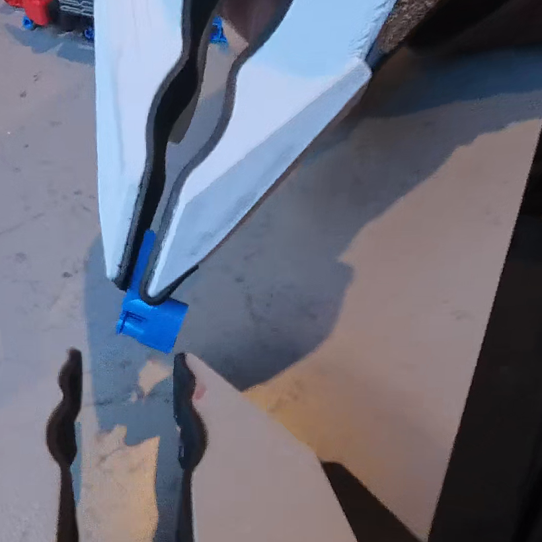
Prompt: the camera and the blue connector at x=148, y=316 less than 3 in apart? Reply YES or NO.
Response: NO.

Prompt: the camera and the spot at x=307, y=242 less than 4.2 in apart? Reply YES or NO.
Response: NO.

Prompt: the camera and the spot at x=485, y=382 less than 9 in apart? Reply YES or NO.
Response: NO.

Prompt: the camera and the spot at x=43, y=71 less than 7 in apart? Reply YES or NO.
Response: NO.

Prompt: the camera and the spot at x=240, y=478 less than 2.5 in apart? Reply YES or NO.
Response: NO.

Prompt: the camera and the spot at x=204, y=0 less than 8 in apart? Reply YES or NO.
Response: YES.

